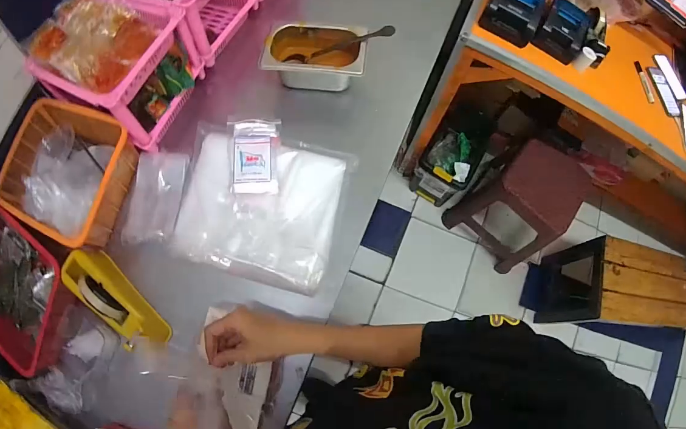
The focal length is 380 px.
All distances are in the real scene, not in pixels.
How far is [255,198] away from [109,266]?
28.3 centimetres

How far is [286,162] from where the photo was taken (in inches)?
23.67

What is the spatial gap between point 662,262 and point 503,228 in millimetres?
688

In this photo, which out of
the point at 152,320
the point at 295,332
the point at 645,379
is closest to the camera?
the point at 295,332

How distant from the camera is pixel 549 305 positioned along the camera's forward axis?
131.9cm

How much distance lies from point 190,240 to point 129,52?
0.327 m

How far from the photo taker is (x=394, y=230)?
4.789ft

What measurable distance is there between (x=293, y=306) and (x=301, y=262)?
0.071 meters

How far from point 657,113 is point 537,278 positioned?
85.0 cm

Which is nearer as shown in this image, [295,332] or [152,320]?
[295,332]

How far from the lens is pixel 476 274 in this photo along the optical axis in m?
1.452

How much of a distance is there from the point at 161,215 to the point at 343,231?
312mm

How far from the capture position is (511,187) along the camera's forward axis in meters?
1.048

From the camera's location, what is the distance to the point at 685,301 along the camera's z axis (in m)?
0.933

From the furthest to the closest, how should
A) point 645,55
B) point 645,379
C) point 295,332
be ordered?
point 645,379 → point 645,55 → point 295,332

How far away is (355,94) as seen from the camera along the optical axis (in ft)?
2.264

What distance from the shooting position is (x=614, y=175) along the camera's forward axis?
3.792 feet

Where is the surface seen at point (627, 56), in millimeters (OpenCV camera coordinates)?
(803, -449, 769)

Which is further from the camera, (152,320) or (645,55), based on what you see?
(645,55)

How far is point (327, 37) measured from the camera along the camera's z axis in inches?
24.21

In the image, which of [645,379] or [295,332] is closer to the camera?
[295,332]

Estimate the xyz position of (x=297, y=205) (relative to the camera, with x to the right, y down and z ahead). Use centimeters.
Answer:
(-7.2, -1.4, 58.4)

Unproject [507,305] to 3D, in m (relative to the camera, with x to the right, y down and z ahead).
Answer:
(0.663, 0.385, 1.401)
